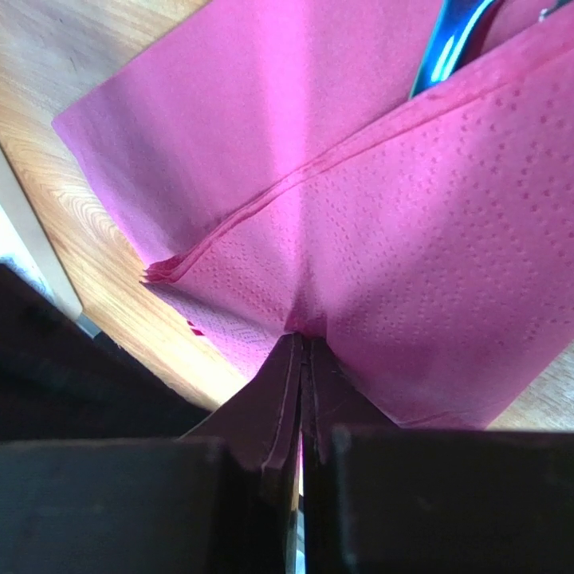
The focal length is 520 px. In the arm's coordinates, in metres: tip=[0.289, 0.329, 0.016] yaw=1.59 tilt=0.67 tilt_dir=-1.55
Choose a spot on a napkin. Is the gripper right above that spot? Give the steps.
Napkin: pixel (469, 215)
Spot straight below the gripper: (309, 334)
Offset right in the picture ≈ 0.036 m
Offset up in the picture ≈ 0.071 m
Picture right, in the arm's axes = (cos(yaw), sin(yaw)) = (cos(1.59), sin(1.59)) = (-0.019, 1.000)
Picture up, in the arm's axes = (-sin(yaw), cos(yaw)) = (-1.000, -0.019)
Move = offset right · picture right + offset up · picture up = 0.036 · (-0.019, 1.000) + 0.071 · (-1.000, -0.019) = (-0.072, 0.035) m
Goal = tip + move = (0.289, 0.329) + (-0.072, 0.035) = (0.217, 0.364) m
Distance to move = √((-0.072)² + 0.035²) = 0.080 m
Lined up (within 0.02 m)? 0.080 ≥ 0.02, so no
